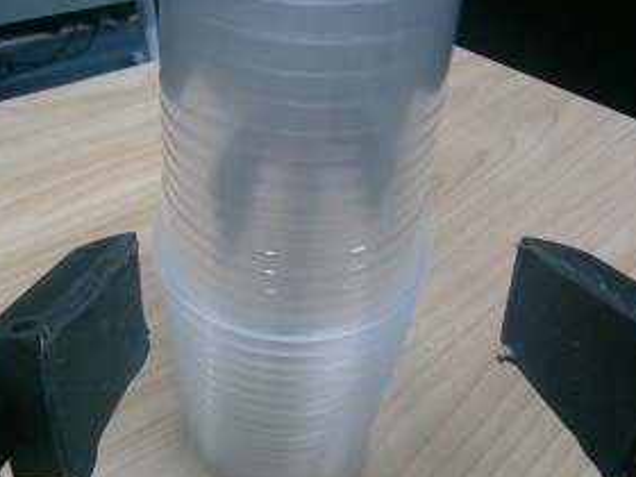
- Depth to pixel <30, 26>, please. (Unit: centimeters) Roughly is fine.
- about 177 cm
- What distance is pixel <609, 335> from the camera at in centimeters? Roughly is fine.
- about 8 cm
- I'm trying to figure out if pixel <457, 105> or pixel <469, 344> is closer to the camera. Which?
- pixel <469, 344>
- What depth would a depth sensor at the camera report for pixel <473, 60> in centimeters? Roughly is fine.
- about 46 cm
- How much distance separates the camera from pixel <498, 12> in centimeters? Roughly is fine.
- about 105 cm
